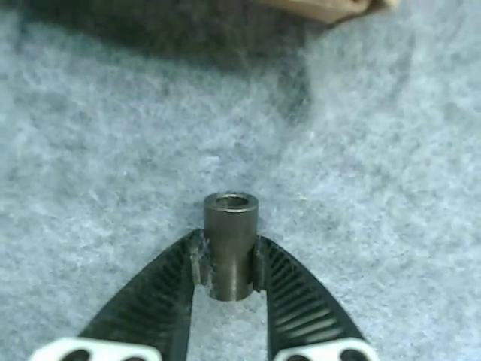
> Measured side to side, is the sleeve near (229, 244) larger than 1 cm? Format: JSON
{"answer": true}
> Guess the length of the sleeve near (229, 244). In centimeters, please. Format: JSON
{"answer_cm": 3.7}
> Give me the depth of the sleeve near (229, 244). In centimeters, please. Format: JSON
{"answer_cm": 10.9}
